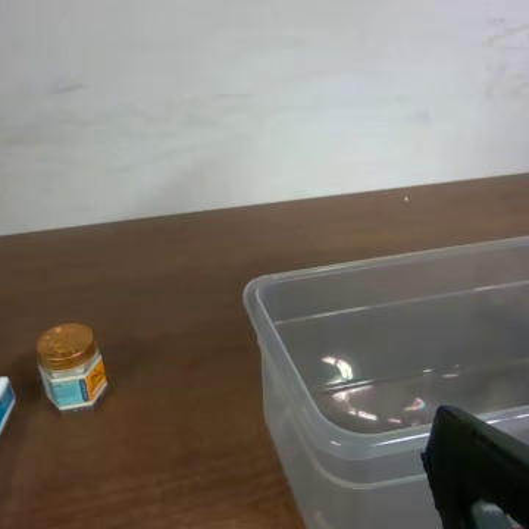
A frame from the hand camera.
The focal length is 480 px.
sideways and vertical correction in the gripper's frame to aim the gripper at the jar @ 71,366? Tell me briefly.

Go 8.7 centimetres left and 12.8 centimetres down.

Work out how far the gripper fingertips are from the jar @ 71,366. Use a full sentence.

The jar @ 71,366 is located 24.1 centimetres from the end effector's fingertips.

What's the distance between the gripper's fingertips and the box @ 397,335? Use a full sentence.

The distance from the fingertips to the box @ 397,335 is 26.4 centimetres.

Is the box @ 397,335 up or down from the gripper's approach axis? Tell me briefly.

You'd move down.

